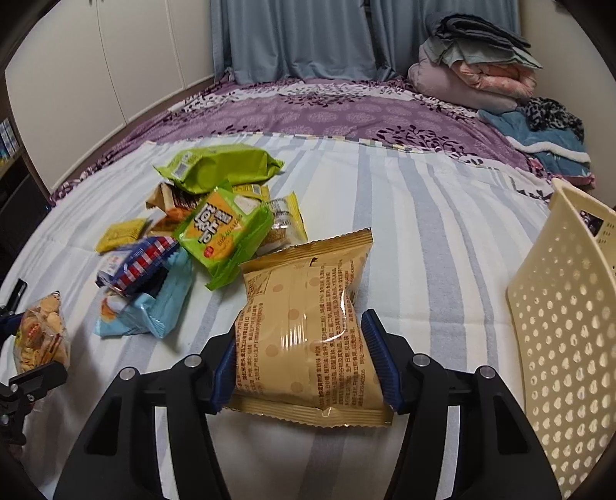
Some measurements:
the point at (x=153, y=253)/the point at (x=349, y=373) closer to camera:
point at (x=349, y=373)
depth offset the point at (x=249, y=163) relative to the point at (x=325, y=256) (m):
0.131
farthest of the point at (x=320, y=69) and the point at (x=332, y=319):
point at (x=320, y=69)
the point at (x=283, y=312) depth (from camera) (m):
0.098
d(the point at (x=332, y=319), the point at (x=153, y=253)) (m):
0.123
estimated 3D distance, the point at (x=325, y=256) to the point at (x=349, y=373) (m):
0.063
